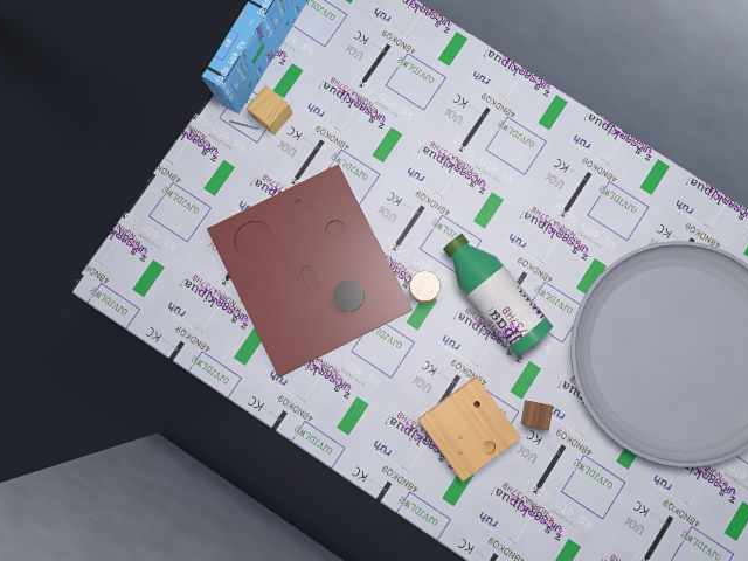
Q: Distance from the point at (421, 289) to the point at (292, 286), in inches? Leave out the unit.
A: 6.2
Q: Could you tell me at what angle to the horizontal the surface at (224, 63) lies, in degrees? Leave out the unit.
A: 1
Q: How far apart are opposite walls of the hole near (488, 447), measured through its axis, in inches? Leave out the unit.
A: 0.6
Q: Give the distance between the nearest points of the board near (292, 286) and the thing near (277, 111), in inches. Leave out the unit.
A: 2.8
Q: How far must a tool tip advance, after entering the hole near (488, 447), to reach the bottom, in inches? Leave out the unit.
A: 0.5
